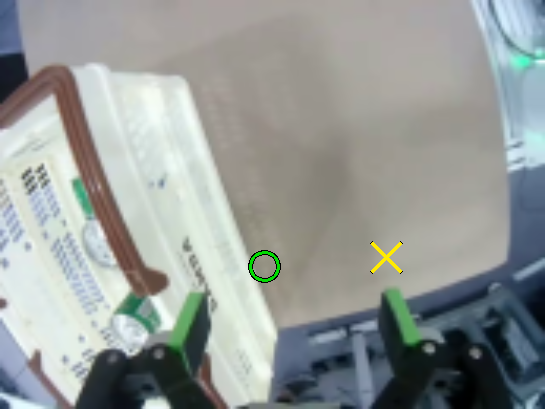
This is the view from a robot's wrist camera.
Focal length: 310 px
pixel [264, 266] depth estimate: 395 mm
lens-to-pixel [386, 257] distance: 375 mm
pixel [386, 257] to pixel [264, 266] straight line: 158 mm
